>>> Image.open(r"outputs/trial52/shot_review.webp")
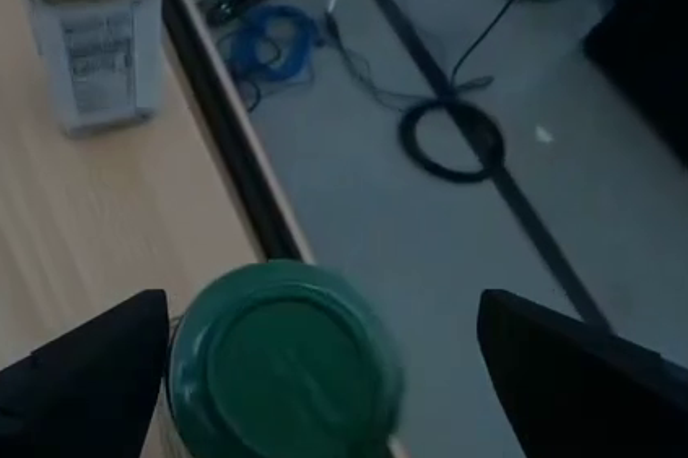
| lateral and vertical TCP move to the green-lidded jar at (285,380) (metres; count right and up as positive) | [-0.008, -0.002] |
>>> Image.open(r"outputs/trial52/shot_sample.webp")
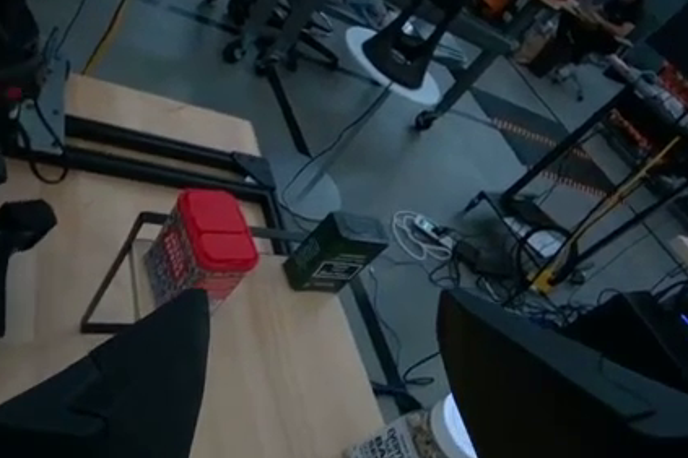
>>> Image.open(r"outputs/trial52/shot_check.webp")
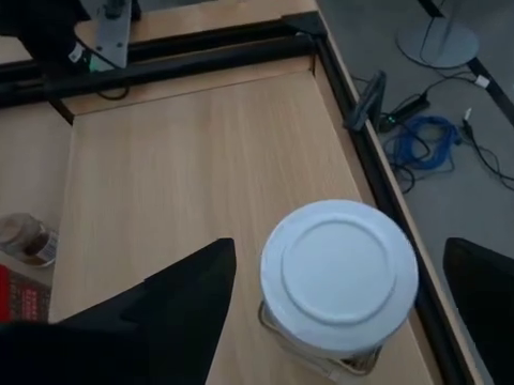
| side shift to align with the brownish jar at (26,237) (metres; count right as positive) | -0.281 |
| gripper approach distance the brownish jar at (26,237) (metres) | 0.200 |
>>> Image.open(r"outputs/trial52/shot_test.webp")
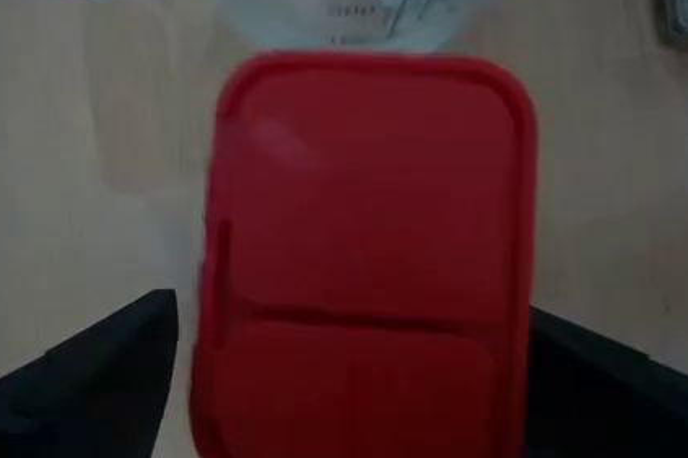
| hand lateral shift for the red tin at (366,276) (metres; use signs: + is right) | 0.003 |
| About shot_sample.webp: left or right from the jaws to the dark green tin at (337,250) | right |
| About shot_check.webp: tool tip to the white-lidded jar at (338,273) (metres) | 0.012 |
